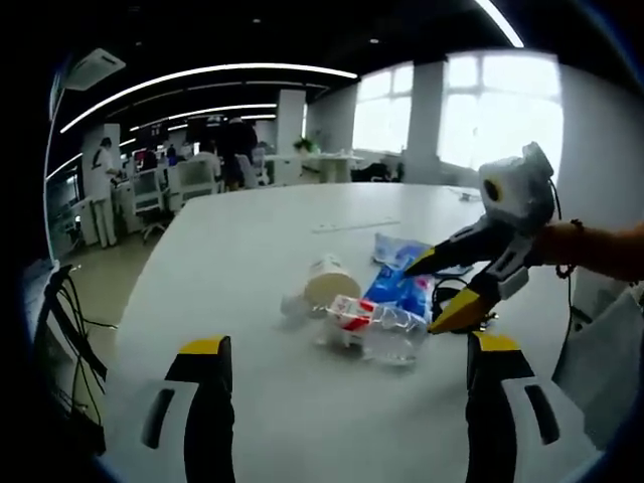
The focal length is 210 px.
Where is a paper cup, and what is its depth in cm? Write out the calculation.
Position in the image: (329, 281)
Edges: (308, 302), (347, 271)
Apparent size = sqrt((347 - 308)^2 + (302 - 271)^2) = 50 px
Actual size ≈ 6.5 cm
Depth = focal length * actual size / apparent size = 210 * 6.5 / 50 = 27.3 cm
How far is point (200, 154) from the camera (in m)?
1.950
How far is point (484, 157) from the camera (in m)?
2.013
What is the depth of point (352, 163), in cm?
324.8
